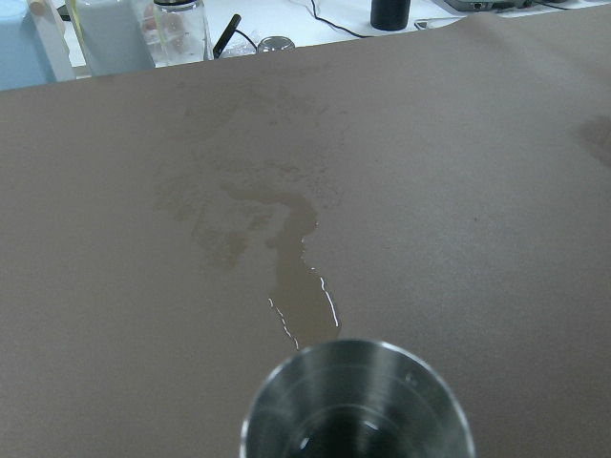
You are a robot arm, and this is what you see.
Query: What's the z-distance of the spot at [10, 322] from the camera?
[1] 484 mm [2] 249 mm
Result: 2
Query: What's the z-distance of the steel measuring cup located at [357, 406] from the camera?
[1] 60 mm [2] 423 mm [3] 116 mm [4] 221 mm
Result: 3
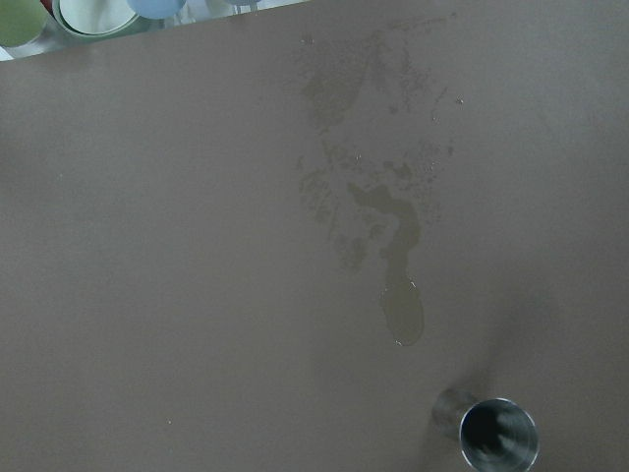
Query: What's the z-distance of the spot at [530, 246] from the camera?
[1] 799 mm [2] 419 mm [3] 220 mm
Result: 2
Query: What's the z-distance of the spot at [190, 58] from the camera?
[1] 494 mm [2] 294 mm
Result: 1
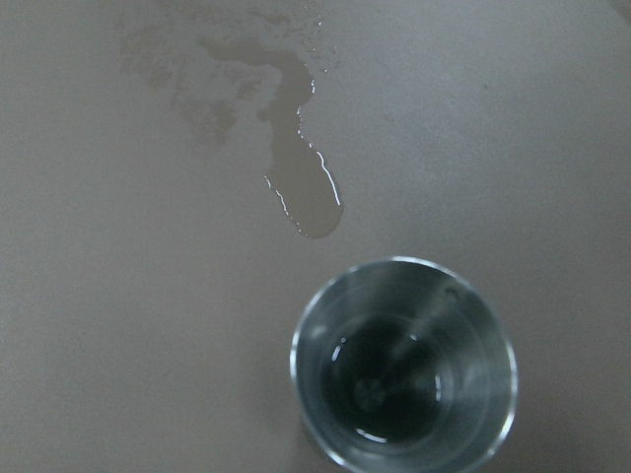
Query: What's the z-distance of the jigger located at [405, 370] from the camera?
[1] 127 mm [2] 612 mm [3] 279 mm
Result: 1
Query: What's the z-distance of the spot at [183, 292] from the camera?
[1] 220 mm [2] 119 mm
Result: 1
